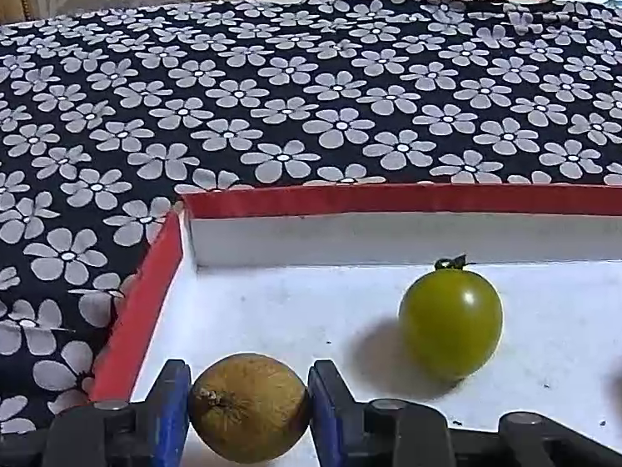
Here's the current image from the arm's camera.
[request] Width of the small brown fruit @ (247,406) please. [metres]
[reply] About 0.028 metres across.
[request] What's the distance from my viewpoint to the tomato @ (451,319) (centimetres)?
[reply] It's about 18.3 centimetres away.
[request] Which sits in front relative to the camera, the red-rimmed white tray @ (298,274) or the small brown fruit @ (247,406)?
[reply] That's the small brown fruit.
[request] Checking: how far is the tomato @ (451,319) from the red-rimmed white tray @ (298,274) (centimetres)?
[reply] They're about 7.1 centimetres apart.
